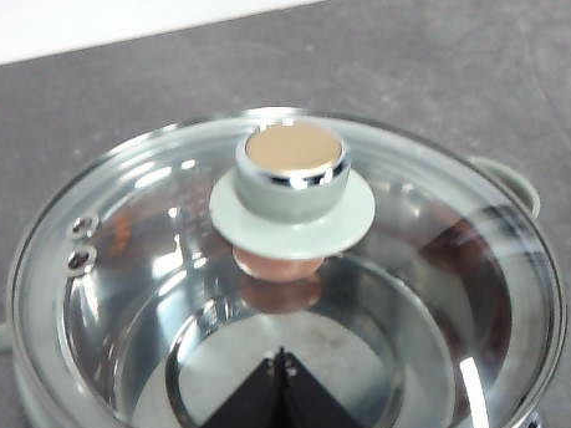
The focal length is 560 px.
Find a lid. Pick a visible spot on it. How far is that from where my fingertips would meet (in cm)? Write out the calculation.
Where the fingertips would meet: at (280, 372), depth ≈ 13.3 cm
Lid: at (429, 326), depth ≈ 32.6 cm
Ahead = object depth - fingertip depth = 32.6 - 13.3 = 19.3 cm
Right of the fingertips ≈ 8.6 cm
Down from the fingertips ≈ 1.3 cm
Distance = sqrt(ahead^2 + right^2 + down^2) = sqrt(19.3^2 + 8.6^2 + 1.3^2) = 21.2 cm
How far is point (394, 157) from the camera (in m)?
0.331
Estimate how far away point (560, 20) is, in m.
0.770
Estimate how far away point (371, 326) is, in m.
0.345
